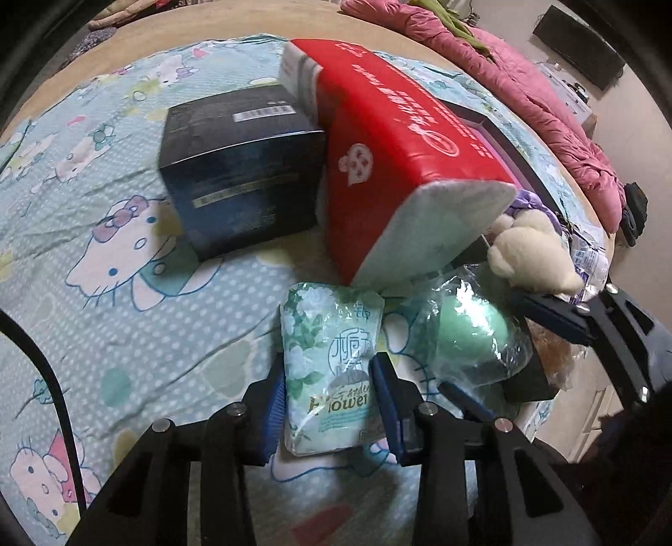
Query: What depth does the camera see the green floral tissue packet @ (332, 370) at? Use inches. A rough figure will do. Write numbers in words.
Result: Four inches
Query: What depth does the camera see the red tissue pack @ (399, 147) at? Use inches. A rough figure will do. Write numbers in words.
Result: Three inches
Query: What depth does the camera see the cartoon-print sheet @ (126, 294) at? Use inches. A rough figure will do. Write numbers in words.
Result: Four inches
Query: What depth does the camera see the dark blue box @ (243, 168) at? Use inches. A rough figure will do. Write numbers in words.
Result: Four inches
